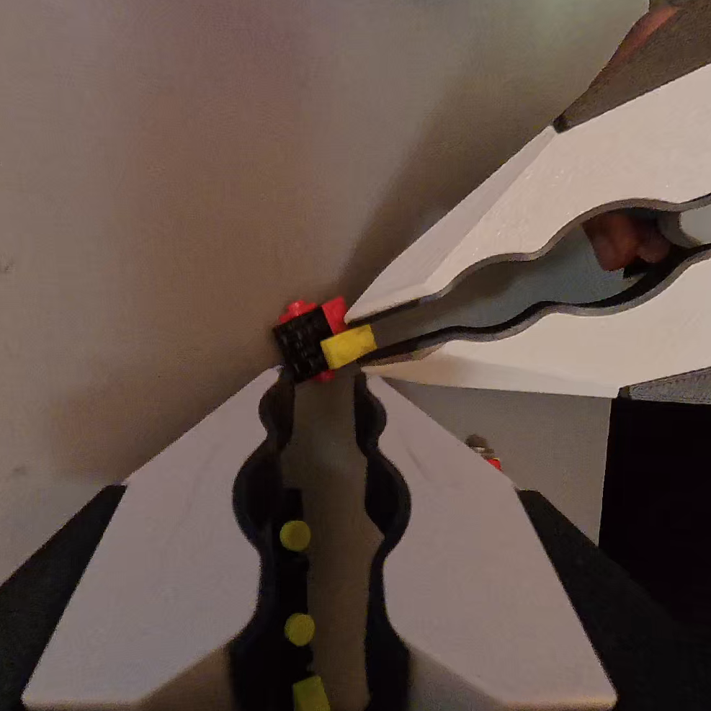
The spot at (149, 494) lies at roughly 0.09 meters from the camera.
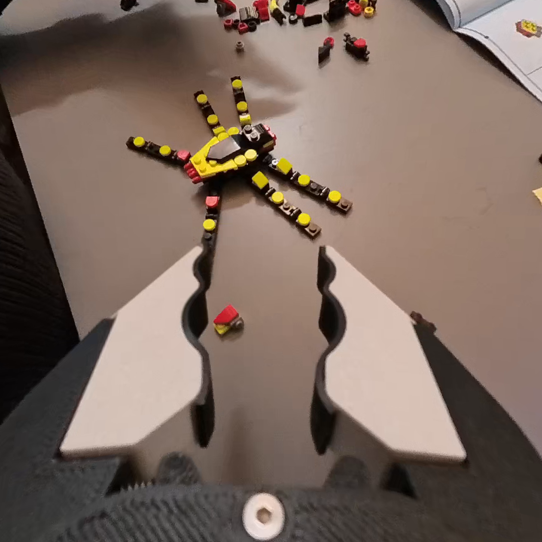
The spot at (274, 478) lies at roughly 0.18 meters from the camera.
